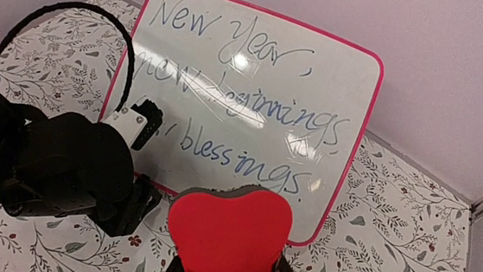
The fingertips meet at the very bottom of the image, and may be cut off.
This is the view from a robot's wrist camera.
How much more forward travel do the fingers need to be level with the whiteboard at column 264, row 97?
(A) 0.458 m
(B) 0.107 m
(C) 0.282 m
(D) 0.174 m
(C) 0.282 m
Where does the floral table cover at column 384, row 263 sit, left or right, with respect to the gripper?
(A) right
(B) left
(A) right
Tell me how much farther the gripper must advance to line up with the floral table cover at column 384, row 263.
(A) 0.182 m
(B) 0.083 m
(A) 0.182 m
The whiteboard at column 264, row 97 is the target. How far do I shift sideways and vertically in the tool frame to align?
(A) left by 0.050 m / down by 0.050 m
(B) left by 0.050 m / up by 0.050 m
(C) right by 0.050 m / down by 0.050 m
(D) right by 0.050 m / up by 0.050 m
(C) right by 0.050 m / down by 0.050 m
